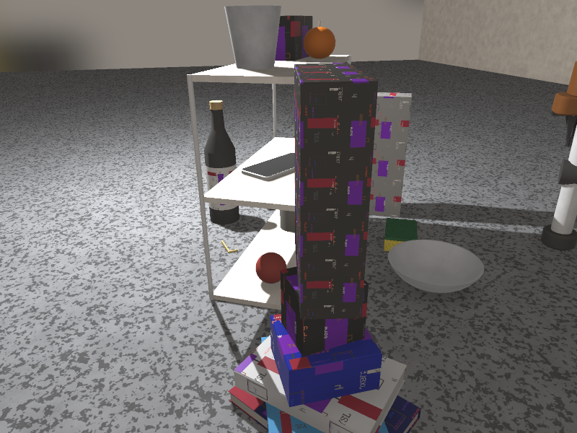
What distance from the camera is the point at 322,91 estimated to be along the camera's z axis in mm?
339

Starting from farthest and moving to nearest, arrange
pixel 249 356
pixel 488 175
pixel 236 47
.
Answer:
pixel 488 175 → pixel 236 47 → pixel 249 356

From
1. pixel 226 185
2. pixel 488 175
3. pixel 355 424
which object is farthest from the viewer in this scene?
pixel 488 175

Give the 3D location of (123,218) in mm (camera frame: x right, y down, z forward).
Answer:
(-436, 5, 1155)

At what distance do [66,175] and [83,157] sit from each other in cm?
20.9

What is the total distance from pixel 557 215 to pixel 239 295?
2.347ft

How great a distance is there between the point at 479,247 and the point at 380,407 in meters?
0.607

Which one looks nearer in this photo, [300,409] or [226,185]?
[300,409]

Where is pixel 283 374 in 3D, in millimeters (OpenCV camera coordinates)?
(-6, 185, 511)

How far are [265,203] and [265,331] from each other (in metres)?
0.213

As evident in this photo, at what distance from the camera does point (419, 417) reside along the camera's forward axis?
1.856 feet

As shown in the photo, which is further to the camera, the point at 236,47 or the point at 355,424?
the point at 236,47

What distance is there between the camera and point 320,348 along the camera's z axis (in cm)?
49.5

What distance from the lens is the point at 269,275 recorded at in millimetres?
811

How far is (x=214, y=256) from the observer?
96.2 cm

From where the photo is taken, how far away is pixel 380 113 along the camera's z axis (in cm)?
104.5

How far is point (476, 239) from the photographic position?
3.347ft

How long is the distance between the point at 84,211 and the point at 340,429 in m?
0.984

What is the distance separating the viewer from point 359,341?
51.3cm

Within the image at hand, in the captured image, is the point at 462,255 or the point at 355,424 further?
the point at 462,255

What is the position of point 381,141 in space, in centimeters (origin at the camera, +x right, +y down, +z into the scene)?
(22.9, -18.4, 107.0)

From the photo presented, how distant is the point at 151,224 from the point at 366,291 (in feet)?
2.520

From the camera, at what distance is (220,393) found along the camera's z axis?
0.608 meters
